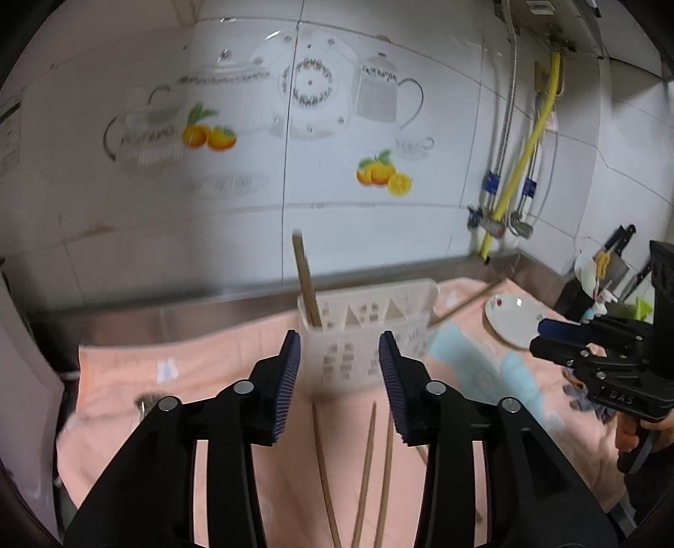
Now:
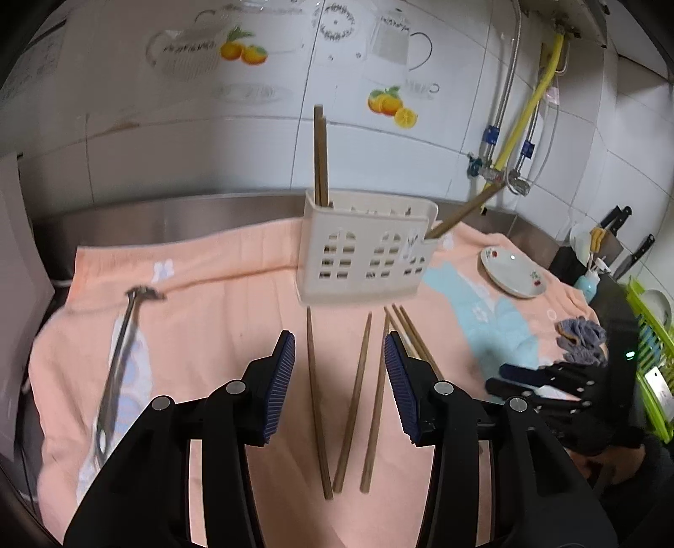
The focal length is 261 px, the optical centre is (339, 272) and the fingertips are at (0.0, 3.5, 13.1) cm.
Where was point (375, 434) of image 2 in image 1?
[383, 516]
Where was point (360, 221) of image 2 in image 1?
[356, 333]
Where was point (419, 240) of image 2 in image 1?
[420, 333]
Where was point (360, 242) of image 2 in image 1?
[359, 349]
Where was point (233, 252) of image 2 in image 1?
[232, 353]
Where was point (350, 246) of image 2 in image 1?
[349, 355]
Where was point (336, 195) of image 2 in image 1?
[329, 301]
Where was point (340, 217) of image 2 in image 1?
[335, 334]
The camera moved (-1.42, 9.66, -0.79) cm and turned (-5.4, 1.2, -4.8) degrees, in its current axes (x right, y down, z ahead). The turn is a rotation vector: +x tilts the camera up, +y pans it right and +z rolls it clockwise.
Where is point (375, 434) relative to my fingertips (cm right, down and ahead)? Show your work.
Match in image 1: (383, 516)
Lens distortion: too large to triangulate
Depth by eye ≈ 21.6 cm
Right of the camera ≈ 3.5 cm
Down from the camera ≈ 15.7 cm
Offset = (right, down, depth) − fingertips = (3.5, 15.7, 21.6) − (0.0, 3.5, 13.1) = (3.5, 12.2, 8.5) cm
Between the fingers? no
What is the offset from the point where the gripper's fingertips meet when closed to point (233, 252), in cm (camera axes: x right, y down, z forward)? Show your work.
Match in image 1: (232, 353)
Lens distortion: too large to triangulate
Depth by eye ≈ 34.2 cm
Right of the camera ≈ -14.9 cm
Down from the camera ≈ -2.9 cm
Offset = (right, down, depth) − fingertips = (-14.9, -2.9, 34.2) − (0.0, 3.5, 13.1) = (-14.9, -6.4, 21.1) cm
Between the fingers? no
